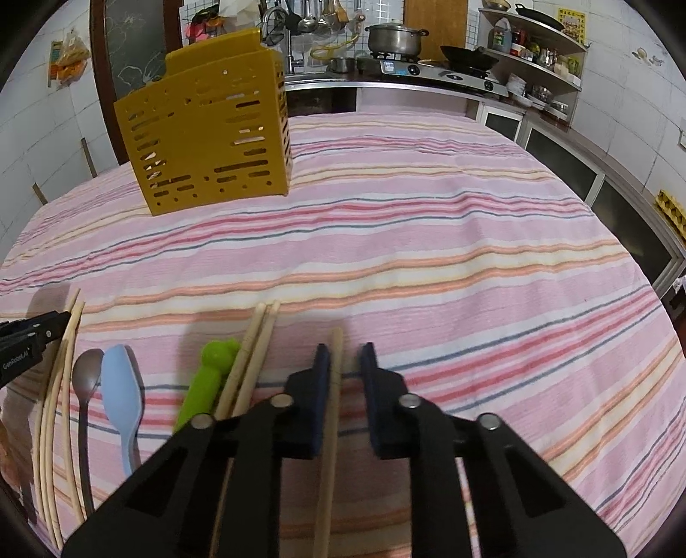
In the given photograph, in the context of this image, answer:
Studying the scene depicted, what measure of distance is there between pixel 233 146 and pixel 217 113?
0.033 meters

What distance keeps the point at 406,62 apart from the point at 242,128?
1043mm

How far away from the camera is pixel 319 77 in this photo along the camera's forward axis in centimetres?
86.5

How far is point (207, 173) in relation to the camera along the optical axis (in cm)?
19.6

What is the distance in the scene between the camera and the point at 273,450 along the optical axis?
5.7cm

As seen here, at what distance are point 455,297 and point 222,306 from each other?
0.138m

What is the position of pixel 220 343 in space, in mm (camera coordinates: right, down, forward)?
(-62, 31, 119)

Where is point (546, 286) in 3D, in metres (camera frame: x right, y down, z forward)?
(0.144, 0.003, 0.148)

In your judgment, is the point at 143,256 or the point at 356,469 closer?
the point at 356,469

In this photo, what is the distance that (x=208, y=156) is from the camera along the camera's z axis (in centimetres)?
18.5

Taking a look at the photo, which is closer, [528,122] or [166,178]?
[166,178]

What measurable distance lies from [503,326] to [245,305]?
15.0 cm

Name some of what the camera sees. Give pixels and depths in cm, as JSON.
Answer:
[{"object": "yellow holder", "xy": [205, 142], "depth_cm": 17.5}]

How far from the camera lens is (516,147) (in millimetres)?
314

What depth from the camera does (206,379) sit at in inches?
4.24

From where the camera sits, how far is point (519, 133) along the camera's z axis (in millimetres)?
1009

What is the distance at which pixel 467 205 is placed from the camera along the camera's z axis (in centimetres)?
20.3

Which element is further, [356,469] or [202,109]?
[202,109]
